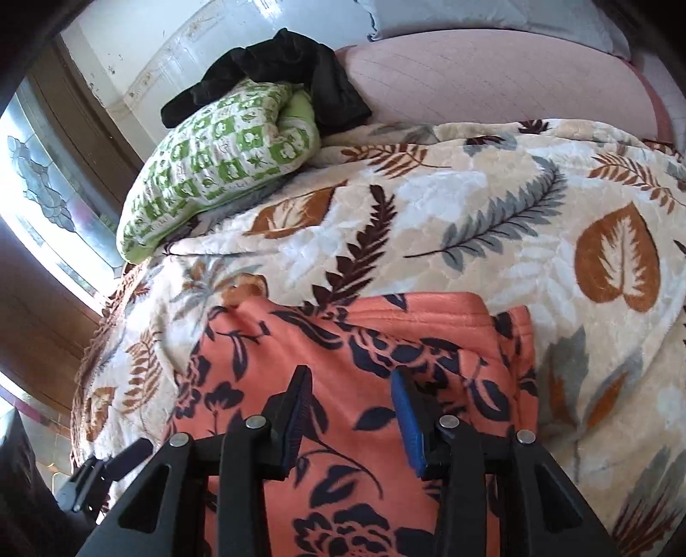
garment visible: 1
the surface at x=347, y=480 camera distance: 4.3 in
